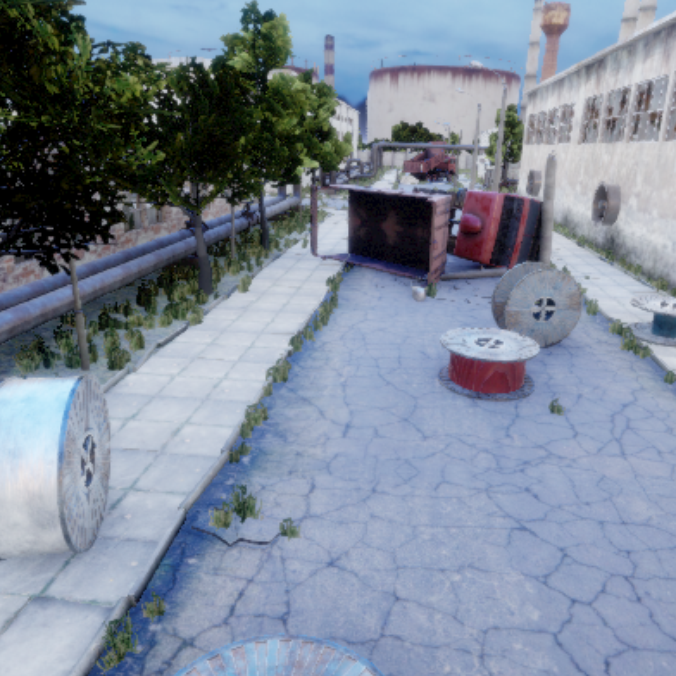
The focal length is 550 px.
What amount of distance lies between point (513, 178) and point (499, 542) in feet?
240

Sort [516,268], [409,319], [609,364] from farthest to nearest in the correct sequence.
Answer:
[409,319]
[516,268]
[609,364]

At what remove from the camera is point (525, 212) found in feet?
70.3

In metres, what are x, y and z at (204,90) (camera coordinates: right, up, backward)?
(-3.79, 7.14, -15.98)

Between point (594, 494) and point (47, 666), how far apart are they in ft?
23.2

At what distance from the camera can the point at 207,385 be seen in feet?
38.0

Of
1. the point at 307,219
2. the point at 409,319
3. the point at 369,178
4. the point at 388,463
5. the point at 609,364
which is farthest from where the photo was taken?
the point at 369,178

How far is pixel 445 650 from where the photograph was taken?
5.57 m

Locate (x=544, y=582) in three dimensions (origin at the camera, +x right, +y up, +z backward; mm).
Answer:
(2441, -2864, -6419)

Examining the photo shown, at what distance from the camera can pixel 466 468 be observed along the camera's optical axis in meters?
8.69

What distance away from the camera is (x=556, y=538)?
7116mm

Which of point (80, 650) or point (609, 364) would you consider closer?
point (80, 650)

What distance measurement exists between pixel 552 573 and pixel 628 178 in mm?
23592

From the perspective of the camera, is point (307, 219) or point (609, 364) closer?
point (609, 364)

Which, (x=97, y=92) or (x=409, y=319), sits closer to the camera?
(x=97, y=92)

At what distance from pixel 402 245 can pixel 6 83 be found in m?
17.6

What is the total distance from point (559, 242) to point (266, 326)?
21.6m

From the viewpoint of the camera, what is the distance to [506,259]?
21.9 meters

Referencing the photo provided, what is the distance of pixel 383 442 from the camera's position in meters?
9.44

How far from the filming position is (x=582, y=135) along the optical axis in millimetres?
32738

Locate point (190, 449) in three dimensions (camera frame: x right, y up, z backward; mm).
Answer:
(-2368, -1801, -9217)

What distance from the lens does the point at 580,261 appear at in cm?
2525

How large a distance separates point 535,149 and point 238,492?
149ft
